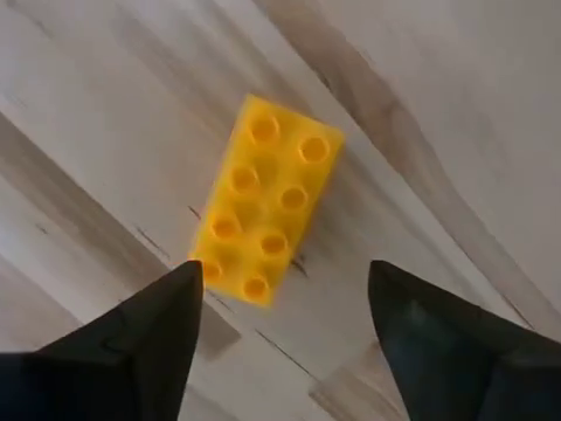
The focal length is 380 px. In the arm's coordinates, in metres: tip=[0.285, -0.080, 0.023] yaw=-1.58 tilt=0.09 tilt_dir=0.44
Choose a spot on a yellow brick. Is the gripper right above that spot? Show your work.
Yellow brick: pixel (264, 200)
Where the gripper would land: (288, 264)
Offset right in the picture: about -0.007 m
Offset up in the picture: about 0.020 m
Picture right, in the arm's axes = (cos(yaw), sin(yaw)) = (cos(-1.58), sin(-1.58)) = (-0.009, -1.000)
Picture up, in the arm's axes = (-sin(yaw), cos(yaw)) = (1.000, -0.009)
Move = offset right * picture right + offset up * picture up = -0.007 * (-0.009, -1.000) + 0.020 * (1.000, -0.009) = (0.020, 0.007) m
Goal = tip + move = (0.285, -0.080) + (0.020, 0.007) = (0.305, -0.073) m
Length of the move = sqrt(0.020^2 + 0.007^2) = 0.021 m
Lined up (within 0.02 m)? 0.021 >= 0.02, so no
